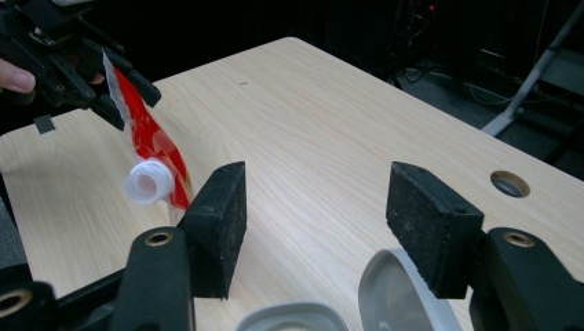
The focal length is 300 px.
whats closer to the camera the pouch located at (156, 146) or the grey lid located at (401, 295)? the grey lid
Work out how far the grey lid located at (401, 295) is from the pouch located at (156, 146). 6.2 inches
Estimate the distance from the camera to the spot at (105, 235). 13.2 inches
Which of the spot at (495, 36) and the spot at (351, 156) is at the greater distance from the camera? the spot at (495, 36)
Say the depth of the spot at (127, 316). 1.8 inches
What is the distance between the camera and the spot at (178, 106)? 20.0 inches
